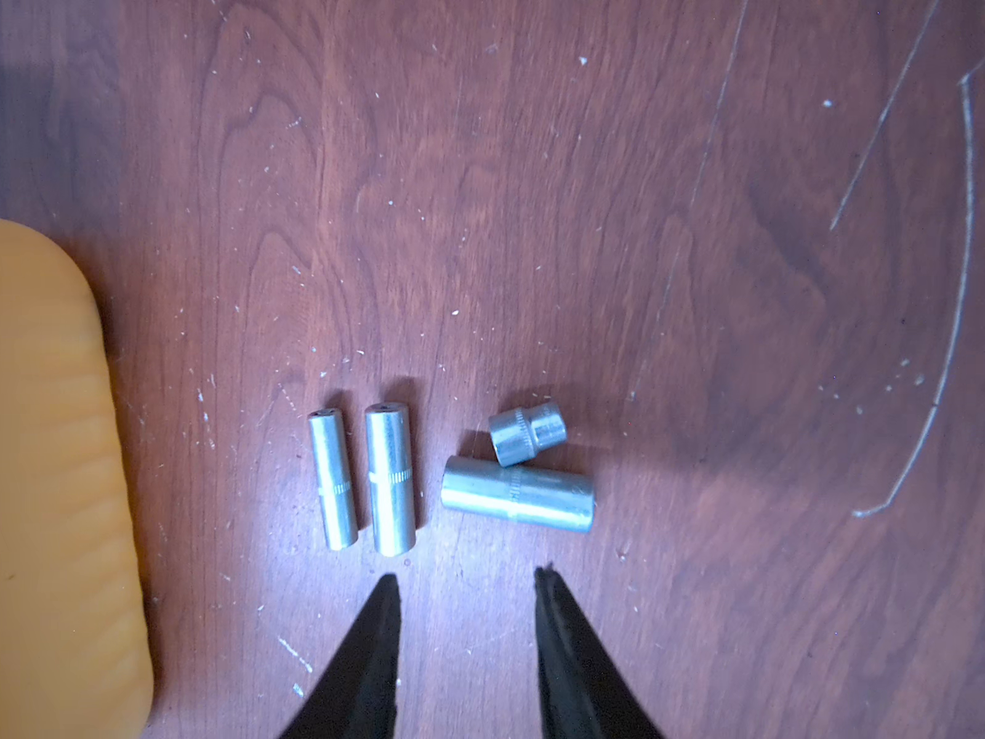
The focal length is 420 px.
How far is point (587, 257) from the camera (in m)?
0.129
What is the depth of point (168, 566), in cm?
17.9
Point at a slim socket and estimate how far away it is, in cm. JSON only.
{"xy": [335, 486], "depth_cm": 14.7}
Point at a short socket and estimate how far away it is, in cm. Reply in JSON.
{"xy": [523, 429], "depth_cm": 12.6}
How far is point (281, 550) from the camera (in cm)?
16.6
